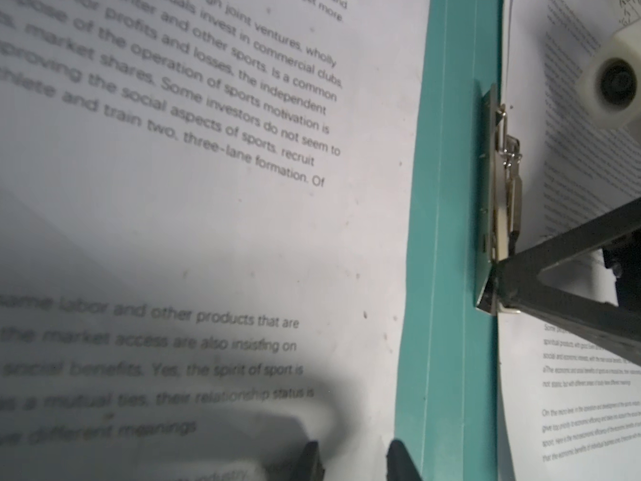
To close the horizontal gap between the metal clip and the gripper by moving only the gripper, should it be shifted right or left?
right
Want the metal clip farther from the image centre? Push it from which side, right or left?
left
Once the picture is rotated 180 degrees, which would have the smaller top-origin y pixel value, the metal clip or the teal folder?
the teal folder
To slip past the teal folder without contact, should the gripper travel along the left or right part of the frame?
left
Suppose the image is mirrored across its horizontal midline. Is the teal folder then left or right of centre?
right
